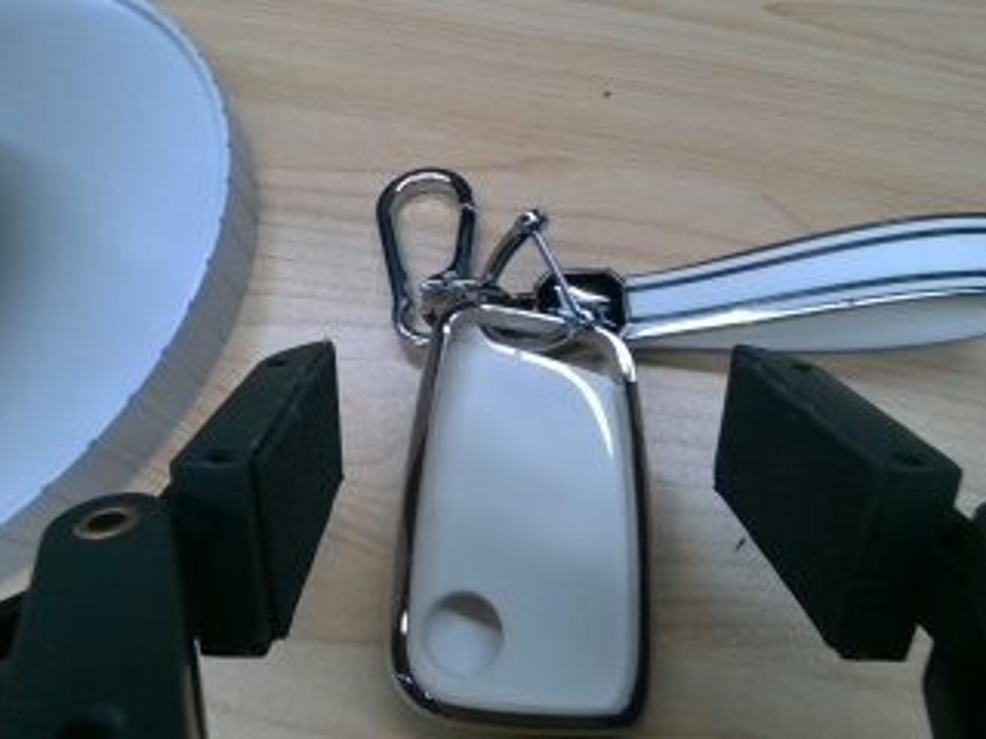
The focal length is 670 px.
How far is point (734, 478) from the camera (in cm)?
9.3
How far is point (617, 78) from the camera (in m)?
0.165
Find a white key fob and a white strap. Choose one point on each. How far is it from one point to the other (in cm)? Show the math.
White key fob: at (519, 629), depth ≈ 10.2 cm
White strap: at (919, 281), depth ≈ 11.4 cm
Difference in the image plane ≈ 8.9 cm
Depth difference = 11.4 - 10.2 = 1.2 cm
Distance = √(difference in the image plane² + depth difference²) = √(8.9² + 1.2²) = 9.0 cm
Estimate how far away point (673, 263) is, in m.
0.143
